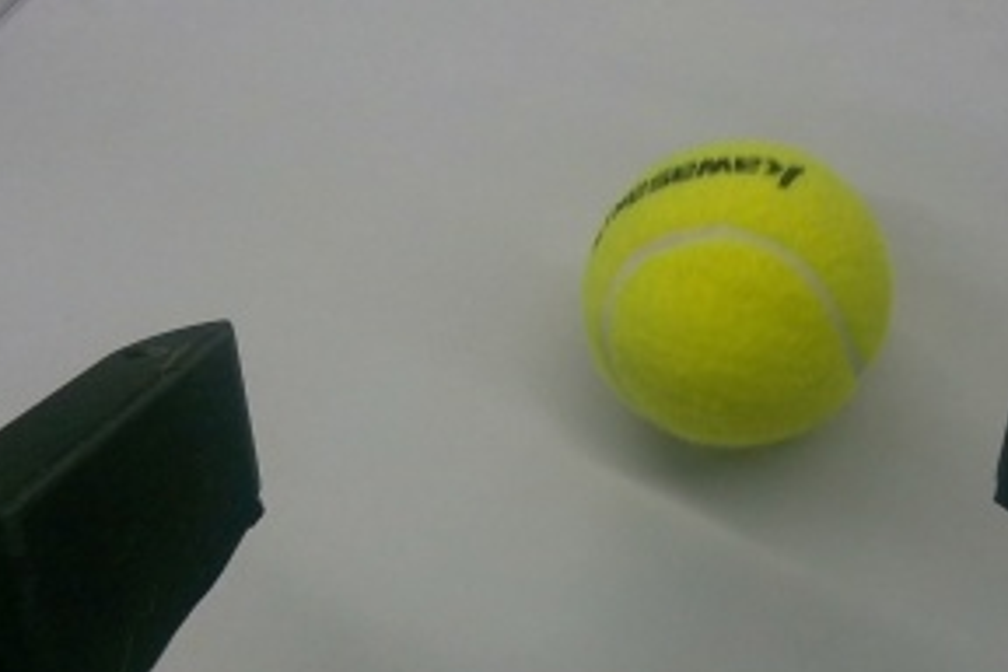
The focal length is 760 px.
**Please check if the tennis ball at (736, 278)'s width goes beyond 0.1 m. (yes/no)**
No

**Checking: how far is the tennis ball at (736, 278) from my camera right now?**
It's roughly 141 mm from the lens.

